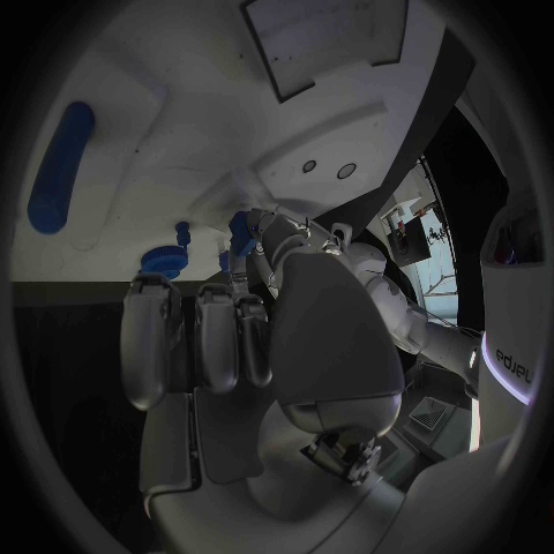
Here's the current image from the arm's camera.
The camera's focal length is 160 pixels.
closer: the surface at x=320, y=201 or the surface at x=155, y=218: The surface at x=155, y=218.
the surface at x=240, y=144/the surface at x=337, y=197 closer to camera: The surface at x=240, y=144.
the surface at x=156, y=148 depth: 6 centimetres.
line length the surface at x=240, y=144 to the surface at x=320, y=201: 13 centimetres.
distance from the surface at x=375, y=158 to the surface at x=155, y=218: 22 centimetres.
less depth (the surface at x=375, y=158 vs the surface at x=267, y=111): The surface at x=267, y=111.
